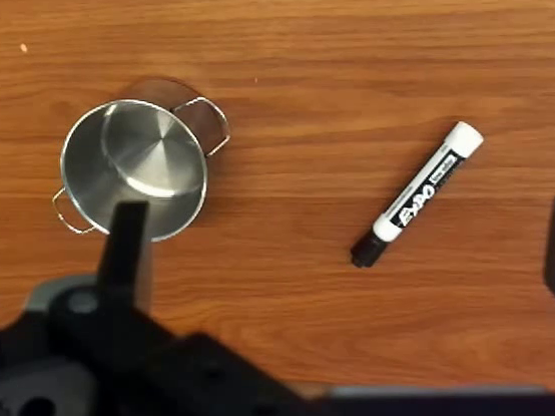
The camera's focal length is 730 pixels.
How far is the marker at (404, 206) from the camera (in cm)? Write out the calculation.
Physical size ≈ 12.5 cm
Edge pixels: (354, 262), (474, 128)
Apparent size = sqrt((474 - 354)^2 + (262 - 128)^2) = 180 px
Distance from the camera = focal length * physical size / apparent size = 730 * 12.5 / 180 = 50.7 cm
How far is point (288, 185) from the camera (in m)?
0.51
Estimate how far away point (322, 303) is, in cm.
53.7
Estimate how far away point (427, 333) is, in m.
0.53
